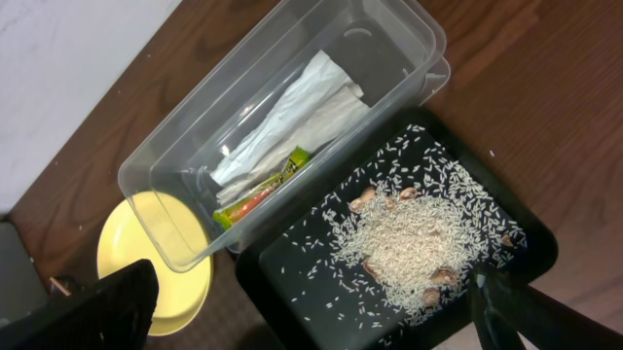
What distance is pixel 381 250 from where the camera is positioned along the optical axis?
0.339 m

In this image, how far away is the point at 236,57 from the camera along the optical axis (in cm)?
29.5

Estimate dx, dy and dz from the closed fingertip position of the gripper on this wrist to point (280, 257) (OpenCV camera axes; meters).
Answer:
(-0.033, 0.064, 0.281)

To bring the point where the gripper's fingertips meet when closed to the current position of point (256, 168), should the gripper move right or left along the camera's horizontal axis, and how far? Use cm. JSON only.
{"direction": "left", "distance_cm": 6.1}

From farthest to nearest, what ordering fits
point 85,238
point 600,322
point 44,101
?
1. point 85,238
2. point 44,101
3. point 600,322

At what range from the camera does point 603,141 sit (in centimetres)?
28.0

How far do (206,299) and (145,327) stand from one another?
1.137ft

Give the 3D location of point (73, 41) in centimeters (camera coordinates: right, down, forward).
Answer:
(-28.8, -16.3, 38.3)

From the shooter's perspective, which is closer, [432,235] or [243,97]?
[432,235]

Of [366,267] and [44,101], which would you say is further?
[44,101]

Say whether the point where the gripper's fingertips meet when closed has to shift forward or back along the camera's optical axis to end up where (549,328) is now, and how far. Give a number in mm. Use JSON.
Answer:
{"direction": "back", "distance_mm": 30}

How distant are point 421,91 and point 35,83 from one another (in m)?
0.465

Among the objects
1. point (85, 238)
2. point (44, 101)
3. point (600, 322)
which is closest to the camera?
point (600, 322)

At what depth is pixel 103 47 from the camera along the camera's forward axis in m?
0.414

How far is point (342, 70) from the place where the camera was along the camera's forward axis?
0.346 meters

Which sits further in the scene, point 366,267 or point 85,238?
point 85,238

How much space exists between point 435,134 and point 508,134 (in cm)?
6.6

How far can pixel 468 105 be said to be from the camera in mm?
316

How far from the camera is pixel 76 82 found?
42.7cm

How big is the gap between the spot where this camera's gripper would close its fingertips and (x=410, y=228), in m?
0.260

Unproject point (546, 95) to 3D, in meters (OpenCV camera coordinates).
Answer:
(0.225, -0.074, 0.295)

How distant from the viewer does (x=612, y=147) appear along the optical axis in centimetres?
27.8

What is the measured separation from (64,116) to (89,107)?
34mm

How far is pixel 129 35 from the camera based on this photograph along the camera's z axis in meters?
0.428

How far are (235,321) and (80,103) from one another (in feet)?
1.253

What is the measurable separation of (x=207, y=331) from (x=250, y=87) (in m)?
0.309

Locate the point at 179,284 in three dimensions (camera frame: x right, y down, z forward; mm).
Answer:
(-171, 147, 416)
